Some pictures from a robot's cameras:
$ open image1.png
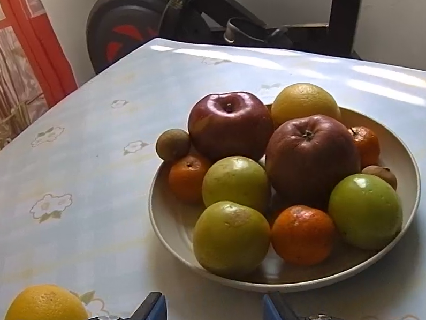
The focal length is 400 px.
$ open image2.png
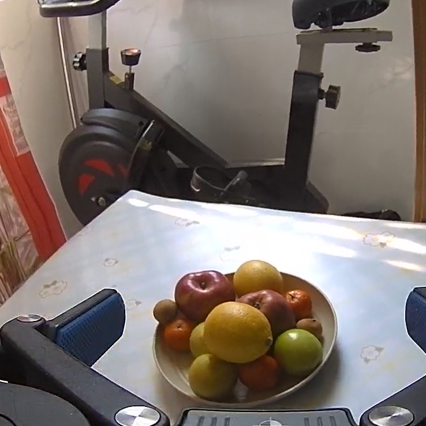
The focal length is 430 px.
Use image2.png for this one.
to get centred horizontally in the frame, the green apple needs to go left.
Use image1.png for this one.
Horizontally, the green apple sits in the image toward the right.
